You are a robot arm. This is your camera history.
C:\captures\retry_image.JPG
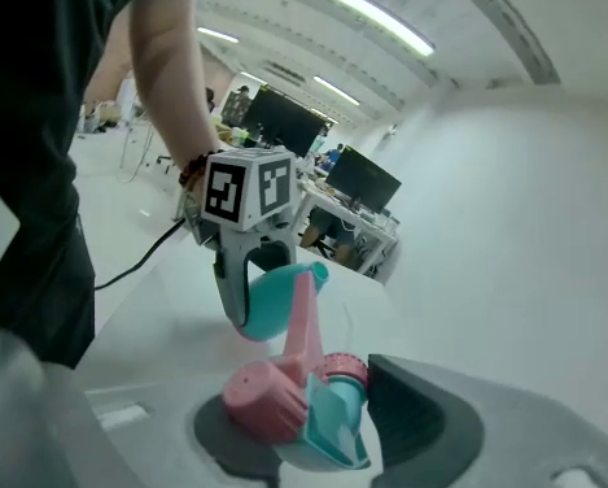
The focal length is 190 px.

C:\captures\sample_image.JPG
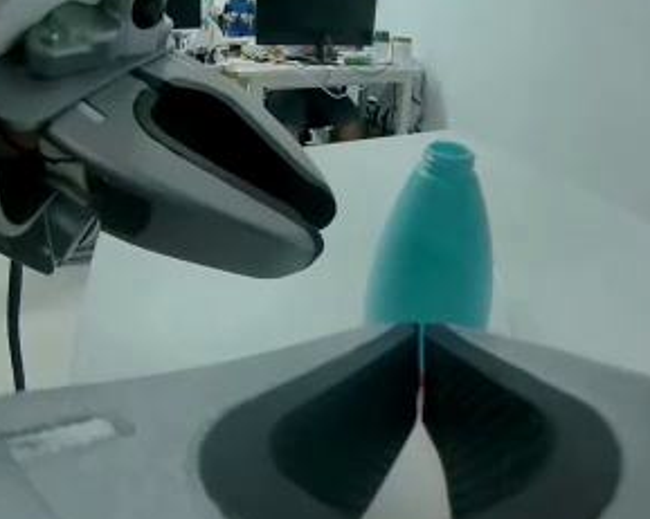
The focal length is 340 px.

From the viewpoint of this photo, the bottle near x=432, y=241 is 154mm away.
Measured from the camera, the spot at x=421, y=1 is 1434mm away.
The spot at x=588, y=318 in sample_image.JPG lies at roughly 232mm from the camera.
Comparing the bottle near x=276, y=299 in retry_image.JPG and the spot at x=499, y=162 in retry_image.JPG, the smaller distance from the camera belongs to the bottle near x=276, y=299 in retry_image.JPG.
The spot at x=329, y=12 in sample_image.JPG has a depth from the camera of 1354mm.
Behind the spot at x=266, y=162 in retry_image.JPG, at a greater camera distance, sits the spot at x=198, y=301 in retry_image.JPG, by 124mm.
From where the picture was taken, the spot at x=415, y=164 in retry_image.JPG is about 2048mm away.
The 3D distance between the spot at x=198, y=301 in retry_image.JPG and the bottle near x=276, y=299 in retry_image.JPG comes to 165mm.
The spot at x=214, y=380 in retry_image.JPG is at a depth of 213mm.
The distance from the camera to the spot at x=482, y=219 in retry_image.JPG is 967mm.
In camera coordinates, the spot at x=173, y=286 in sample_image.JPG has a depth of 293mm.
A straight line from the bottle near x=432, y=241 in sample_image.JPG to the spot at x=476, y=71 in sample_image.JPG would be 1530mm long.
